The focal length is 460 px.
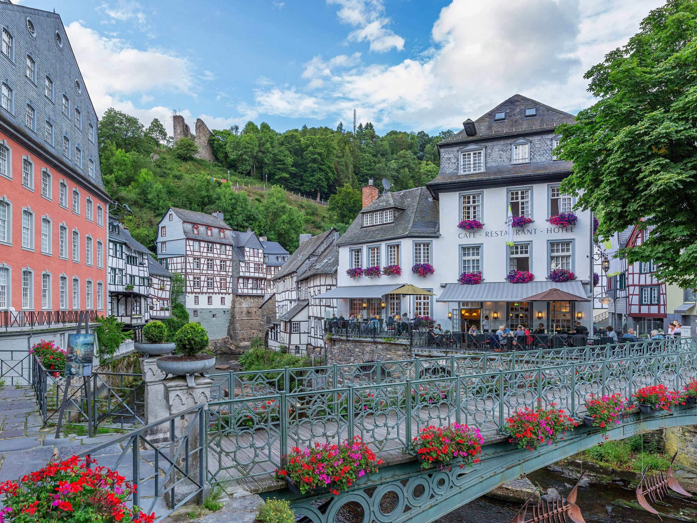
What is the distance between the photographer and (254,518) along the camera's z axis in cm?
516

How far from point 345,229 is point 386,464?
61.3m

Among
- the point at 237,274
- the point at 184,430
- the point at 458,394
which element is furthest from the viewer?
the point at 237,274

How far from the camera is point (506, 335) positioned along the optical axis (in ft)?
64.1

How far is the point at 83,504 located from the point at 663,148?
16168 millimetres

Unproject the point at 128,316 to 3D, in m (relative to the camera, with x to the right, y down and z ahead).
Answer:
(-19.29, 4.83, 40.26)

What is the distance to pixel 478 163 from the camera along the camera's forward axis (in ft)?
82.6

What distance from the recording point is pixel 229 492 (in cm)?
582

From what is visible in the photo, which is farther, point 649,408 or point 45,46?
point 45,46

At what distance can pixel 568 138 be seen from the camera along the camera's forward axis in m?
17.3

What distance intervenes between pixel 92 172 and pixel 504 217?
2656 centimetres

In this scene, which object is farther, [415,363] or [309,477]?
[415,363]

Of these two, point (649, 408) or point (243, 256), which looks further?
point (243, 256)

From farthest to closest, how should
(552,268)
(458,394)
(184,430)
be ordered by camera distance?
(552,268), (458,394), (184,430)

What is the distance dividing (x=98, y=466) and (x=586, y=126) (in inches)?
674

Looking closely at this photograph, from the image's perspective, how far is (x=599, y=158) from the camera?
15768mm

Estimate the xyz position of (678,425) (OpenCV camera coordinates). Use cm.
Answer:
(839, 417, 1162)

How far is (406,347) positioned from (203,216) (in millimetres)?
38887

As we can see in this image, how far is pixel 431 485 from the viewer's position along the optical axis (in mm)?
7515

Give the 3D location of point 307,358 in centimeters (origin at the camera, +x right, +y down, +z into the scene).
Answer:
(-290, 679, 3213)

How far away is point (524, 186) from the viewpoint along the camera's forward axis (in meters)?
23.6

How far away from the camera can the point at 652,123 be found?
43.5 feet

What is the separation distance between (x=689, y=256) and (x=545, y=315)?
391 inches
